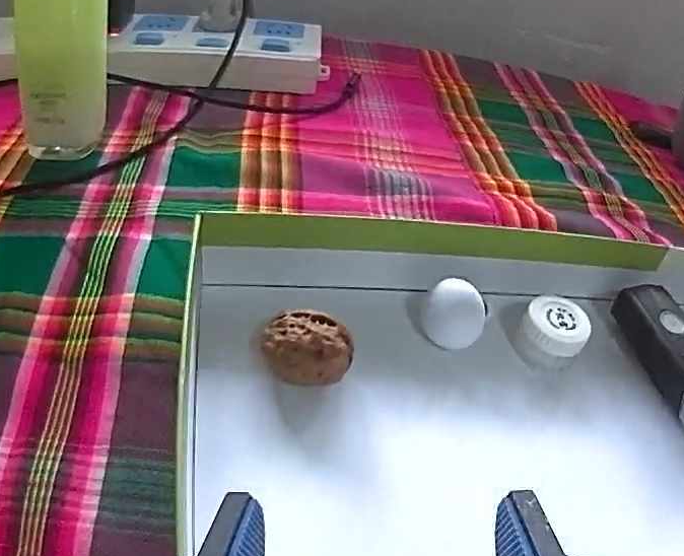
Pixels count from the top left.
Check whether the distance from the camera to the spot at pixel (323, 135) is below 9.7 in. nope
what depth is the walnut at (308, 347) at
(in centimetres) 19.4 cm
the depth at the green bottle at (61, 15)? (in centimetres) 25.4 cm
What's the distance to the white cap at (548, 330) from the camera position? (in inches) 8.8 in
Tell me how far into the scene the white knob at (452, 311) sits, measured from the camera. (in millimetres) 222 mm
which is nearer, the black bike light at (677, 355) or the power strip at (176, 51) the black bike light
